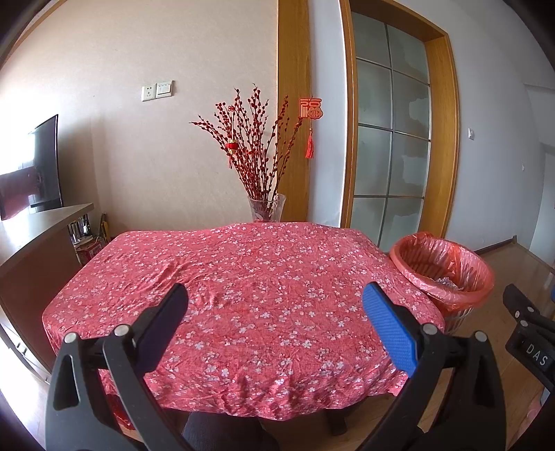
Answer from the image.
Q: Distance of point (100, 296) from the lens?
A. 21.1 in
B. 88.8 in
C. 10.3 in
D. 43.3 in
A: C. 10.3 in
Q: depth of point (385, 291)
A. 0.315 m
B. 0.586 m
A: A. 0.315 m
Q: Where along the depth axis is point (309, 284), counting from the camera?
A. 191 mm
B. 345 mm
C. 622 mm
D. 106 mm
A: B. 345 mm
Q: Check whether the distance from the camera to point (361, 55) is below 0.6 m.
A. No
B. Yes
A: A. No
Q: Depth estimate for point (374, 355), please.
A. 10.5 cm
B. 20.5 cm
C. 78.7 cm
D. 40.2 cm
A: B. 20.5 cm
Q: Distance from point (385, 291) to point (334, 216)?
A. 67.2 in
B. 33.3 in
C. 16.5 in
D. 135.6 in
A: B. 33.3 in
